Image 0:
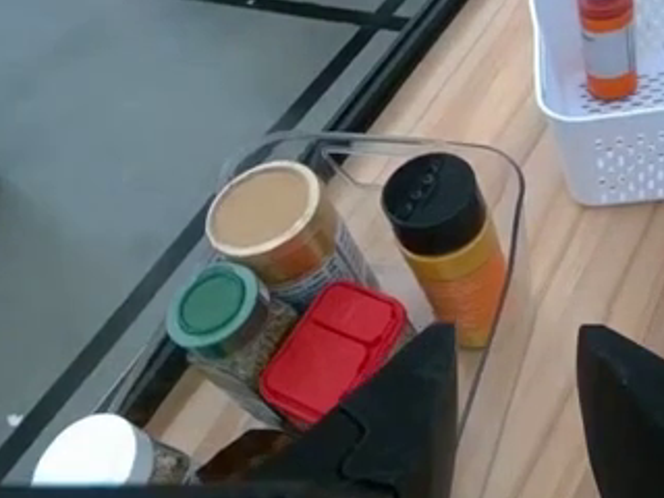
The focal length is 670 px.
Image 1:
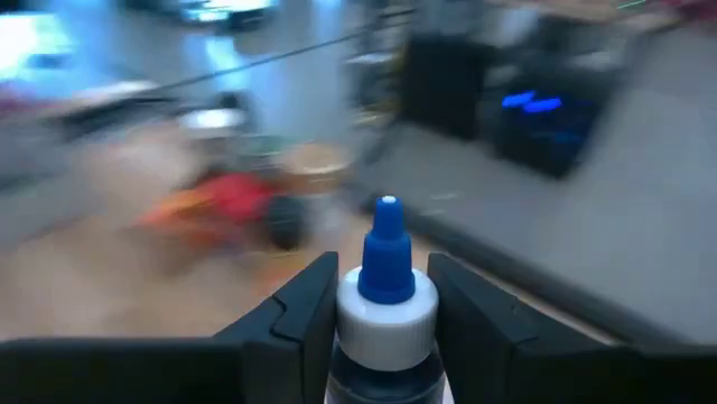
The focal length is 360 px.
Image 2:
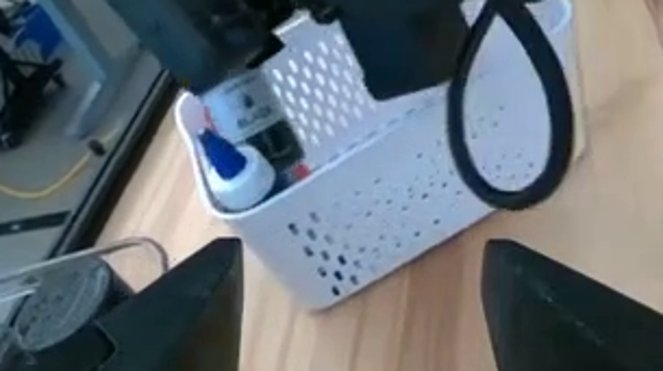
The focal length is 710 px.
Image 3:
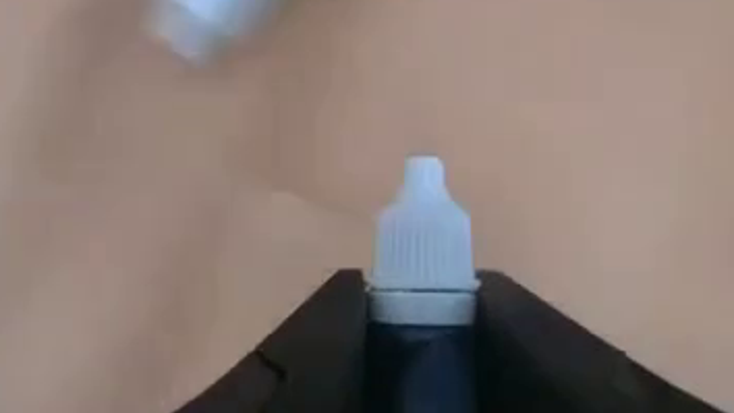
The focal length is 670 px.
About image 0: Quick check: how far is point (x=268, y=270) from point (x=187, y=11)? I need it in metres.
Approximately 2.433 meters.
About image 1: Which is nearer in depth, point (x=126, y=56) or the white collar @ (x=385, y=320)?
The white collar @ (x=385, y=320).
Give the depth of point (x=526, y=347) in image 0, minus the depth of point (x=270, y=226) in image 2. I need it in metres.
0.047 meters.
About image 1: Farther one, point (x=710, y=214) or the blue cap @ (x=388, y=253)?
Point (x=710, y=214).
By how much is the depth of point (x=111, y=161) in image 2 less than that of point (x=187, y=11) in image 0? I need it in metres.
1.994 meters.
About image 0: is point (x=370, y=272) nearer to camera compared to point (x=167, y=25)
Yes.
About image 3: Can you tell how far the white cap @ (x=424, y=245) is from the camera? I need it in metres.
Approximately 0.096 meters.
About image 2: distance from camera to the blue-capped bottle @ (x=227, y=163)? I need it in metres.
Approximately 0.311 meters.
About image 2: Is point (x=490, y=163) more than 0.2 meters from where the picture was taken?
Yes.
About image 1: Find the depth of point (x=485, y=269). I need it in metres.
Approximately 0.396 meters.
